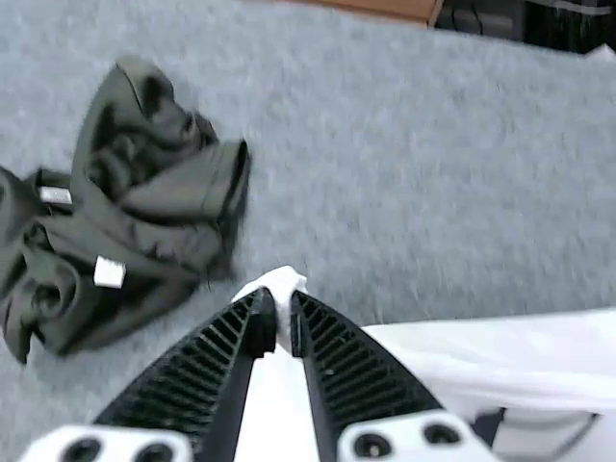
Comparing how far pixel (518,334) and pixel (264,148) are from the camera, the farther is pixel (264,148).
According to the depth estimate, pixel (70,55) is 37.7cm from the camera.
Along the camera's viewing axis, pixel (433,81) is 35.5cm out.
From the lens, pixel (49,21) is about 39.4cm away.
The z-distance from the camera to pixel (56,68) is 37.2cm.
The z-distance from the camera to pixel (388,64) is 36.3cm.
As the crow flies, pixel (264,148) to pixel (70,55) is 19.5cm.
